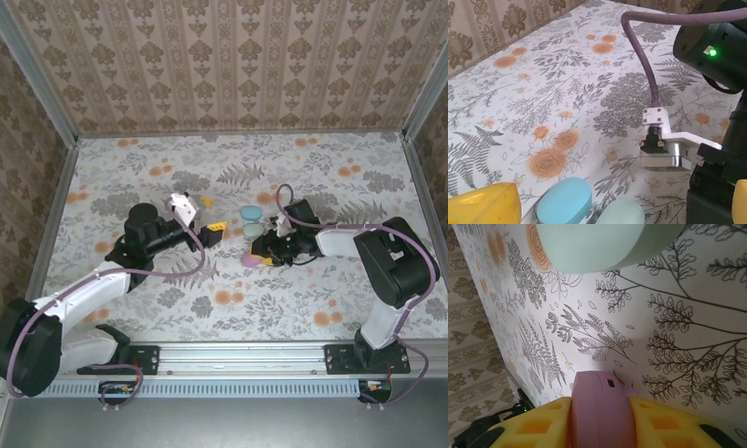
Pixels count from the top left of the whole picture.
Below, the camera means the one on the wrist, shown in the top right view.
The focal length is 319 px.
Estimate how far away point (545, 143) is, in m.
0.41
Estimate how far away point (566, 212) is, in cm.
30.2
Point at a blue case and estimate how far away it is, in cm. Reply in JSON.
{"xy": [564, 205], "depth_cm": 30.8}
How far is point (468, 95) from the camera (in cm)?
50.0
